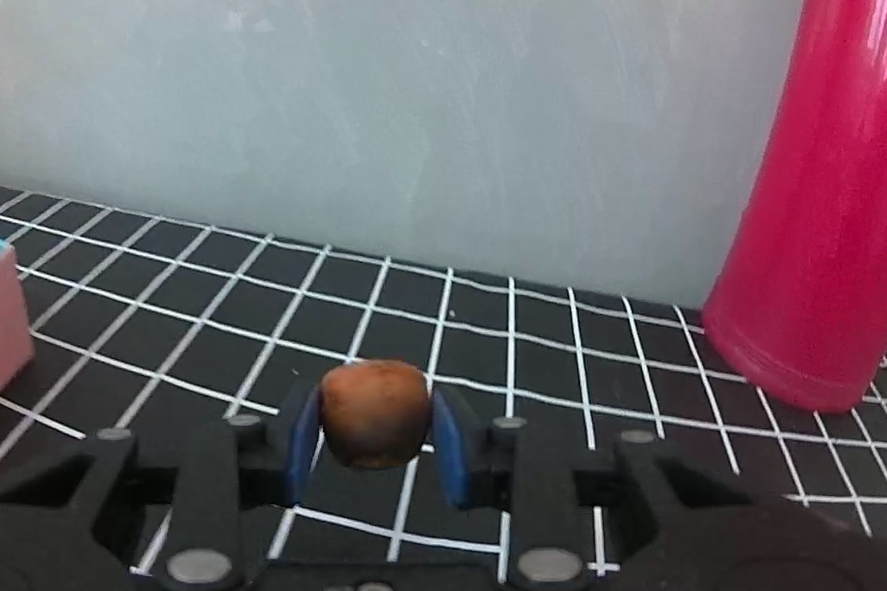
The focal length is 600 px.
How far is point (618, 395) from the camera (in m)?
0.274
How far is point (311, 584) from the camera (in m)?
0.054
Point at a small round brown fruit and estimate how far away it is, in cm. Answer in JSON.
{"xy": [375, 406], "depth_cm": 11.6}
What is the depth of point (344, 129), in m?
0.375
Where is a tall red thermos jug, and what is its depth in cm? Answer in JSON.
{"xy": [858, 184], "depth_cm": 23.2}
